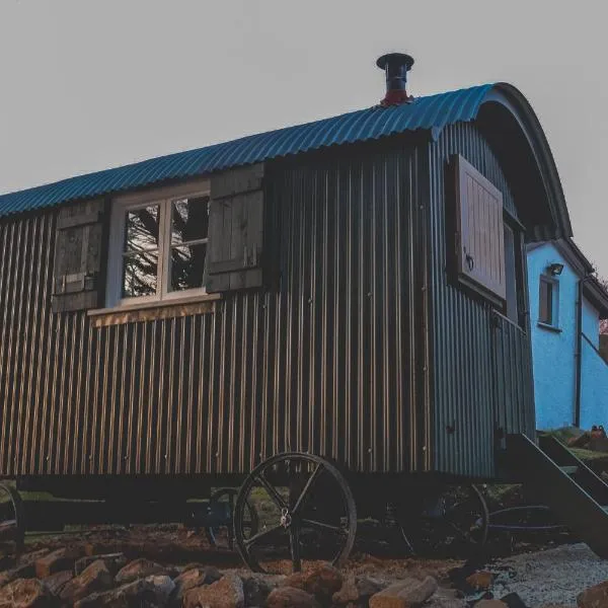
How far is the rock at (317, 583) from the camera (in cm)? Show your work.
Opposite edges: (287, 576), (331, 598)
Actual size: about 31.5 cm
Apparent size = sqrt((331 - 287)^2 + (598 - 576)^2) = 49 px
Focal length: about 900 px
Depth = focal length * actual size / apparent size = 900 * 31.5 / 49 = 578.6 cm
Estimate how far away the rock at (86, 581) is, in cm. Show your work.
Opposite edges: (63, 601), (109, 568)
Actual size: about 38.3 cm
Apparent size = sqrt((109 - 63)^2 + (601 - 568)^2) = 57 px
Depth = focal length * actual size / apparent size = 900 * 38.3 / 57 = 604.7 cm
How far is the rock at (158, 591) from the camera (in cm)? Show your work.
Opposite edges: (160, 575), (160, 607)
Actual size: about 21.6 cm
Apparent size = 607 - 575 = 32 px
Depth = focal length * actual size / apparent size = 900 * 21.6 / 32 = 607.5 cm
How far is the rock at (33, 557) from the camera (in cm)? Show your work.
Opposite edges: (19, 559), (48, 552)
Actual size: about 25.5 cm
Apparent size = sqrt((48 - 19)^2 + (559 - 552)^2) = 30 px
Depth = focal length * actual size / apparent size = 900 * 25.5 / 30 = 765.0 cm
